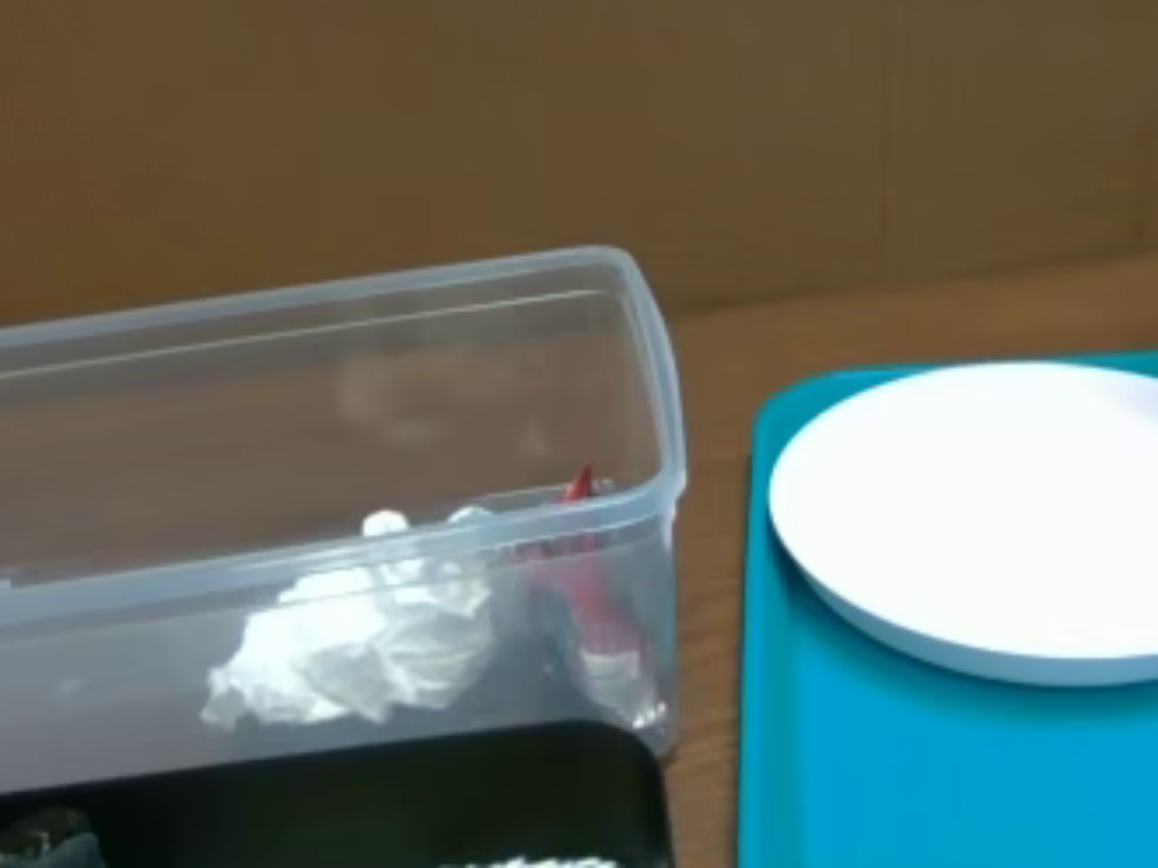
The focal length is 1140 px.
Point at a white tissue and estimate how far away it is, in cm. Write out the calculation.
Location: (369, 642)
Edges: (242, 646), (490, 633)
Span in the image = √((490 − 242)² + (646 − 633)²) = 248 px
Actual span ≈ 6.1 cm
Depth = focal length × actual span ÷ span in the image = 1140 × 6.1 ÷ 248 = 28.0 cm
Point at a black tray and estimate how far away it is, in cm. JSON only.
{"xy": [215, 834], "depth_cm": 28.9}
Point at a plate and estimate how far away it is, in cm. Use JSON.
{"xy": [1047, 519], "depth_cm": 40.6}
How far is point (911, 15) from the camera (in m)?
0.548
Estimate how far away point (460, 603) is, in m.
0.280
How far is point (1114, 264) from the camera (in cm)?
61.2
